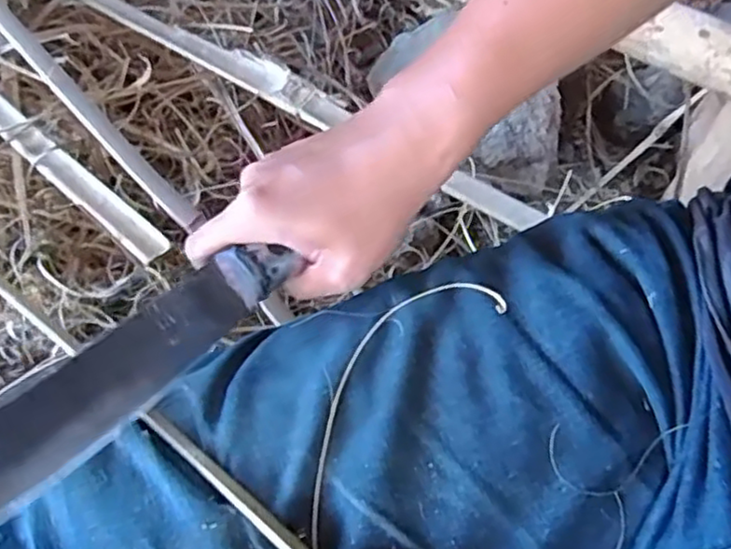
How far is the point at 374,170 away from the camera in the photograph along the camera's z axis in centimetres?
31.8

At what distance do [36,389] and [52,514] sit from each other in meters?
0.056

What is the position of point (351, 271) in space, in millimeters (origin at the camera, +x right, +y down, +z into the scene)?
(-7, -2, 330)

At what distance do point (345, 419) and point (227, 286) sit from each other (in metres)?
0.085

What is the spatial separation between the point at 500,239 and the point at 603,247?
0.894ft

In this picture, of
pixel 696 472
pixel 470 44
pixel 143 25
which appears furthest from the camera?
pixel 143 25

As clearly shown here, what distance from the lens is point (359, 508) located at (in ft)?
0.939

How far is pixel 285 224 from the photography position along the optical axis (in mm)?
317

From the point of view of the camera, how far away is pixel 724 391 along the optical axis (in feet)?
0.951

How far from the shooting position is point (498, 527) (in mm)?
295

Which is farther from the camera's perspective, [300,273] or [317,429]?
[300,273]

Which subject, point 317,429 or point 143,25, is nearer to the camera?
point 317,429

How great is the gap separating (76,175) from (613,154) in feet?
1.662

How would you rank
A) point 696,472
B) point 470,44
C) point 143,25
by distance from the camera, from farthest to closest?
point 143,25
point 470,44
point 696,472

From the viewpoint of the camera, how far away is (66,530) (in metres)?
0.286

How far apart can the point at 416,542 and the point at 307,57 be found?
19.58 inches

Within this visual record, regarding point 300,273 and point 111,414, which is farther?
point 300,273

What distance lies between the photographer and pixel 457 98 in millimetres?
312

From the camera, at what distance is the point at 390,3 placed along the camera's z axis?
718 millimetres

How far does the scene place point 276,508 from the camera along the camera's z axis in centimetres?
29.2

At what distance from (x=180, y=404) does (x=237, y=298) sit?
56 millimetres

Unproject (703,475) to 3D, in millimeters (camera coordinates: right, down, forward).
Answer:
(137, 82, 280)

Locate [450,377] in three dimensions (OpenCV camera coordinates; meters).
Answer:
(0.038, 0.046, 0.306)
